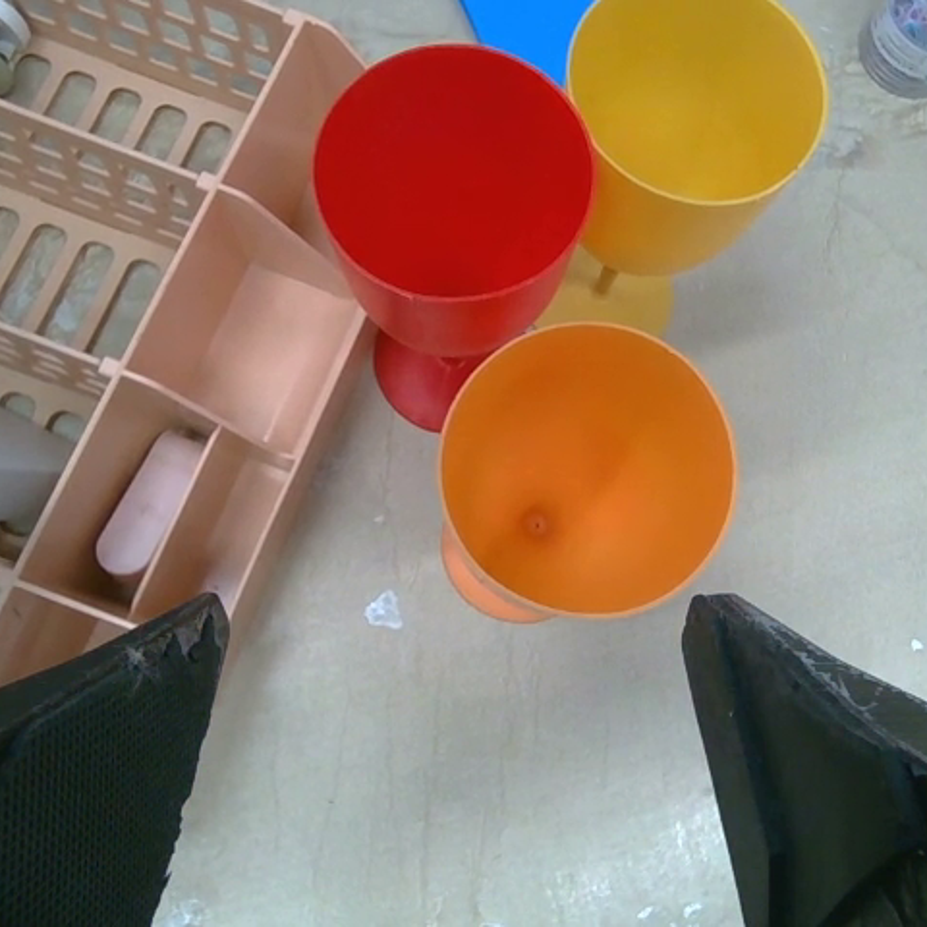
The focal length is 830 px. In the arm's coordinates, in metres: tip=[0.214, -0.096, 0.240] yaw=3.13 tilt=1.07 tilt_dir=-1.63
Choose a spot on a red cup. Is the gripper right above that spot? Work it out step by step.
Red cup: at (454, 153)
Where the gripper would land: (447, 649)
Gap right in the image ≈ -0.005 m
Gap up in the image ≈ 0.152 m
Image right, in the arm's axes = (cos(yaw), sin(yaw)) = (cos(3.13), sin(3.13)) = (-1.000, 0.012)
Image up, in the arm's axes = (-sin(yaw), cos(yaw)) = (-0.012, -1.000)
Move = gap right × image right + gap up × image up = -0.005 × (-1.000, 0.012) + 0.152 × (-0.012, -1.000) = (0.003, -0.152) m
Goal = tip + move = (0.214, -0.096) + (0.003, -0.152) = (0.217, -0.248) m
Distance to move = √(0.003² + (-0.152)²) = 0.152 m
Lined up (within 0.02 m)? 0.152 ≥ 0.02, so no
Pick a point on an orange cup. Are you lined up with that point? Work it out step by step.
Orange cup: at (586, 435)
Where the gripper would land: (447, 649)
Gap right in the image ≈ 0.044 m
Gap up in the image ≈ 0.072 m
Image right, in the arm's axes = (cos(yaw), sin(yaw)) = (cos(3.13), sin(3.13)) = (-1.000, 0.012)
Image up, in the arm's axes = (-sin(yaw), cos(yaw)) = (-0.012, -1.000)
Move = gap right × image right + gap up × image up = 0.044 × (-1.000, 0.012) + 0.072 × (-0.012, -1.000) = (-0.045, -0.071) m
Goal = tip + move = (0.214, -0.096) + (-0.045, -0.071) = (0.169, -0.167) m
Distance to move = √((-0.045)² + (-0.071)²) = 0.084 m
Lined up (within 0.02 m)? 0.084 ≥ 0.02, so no
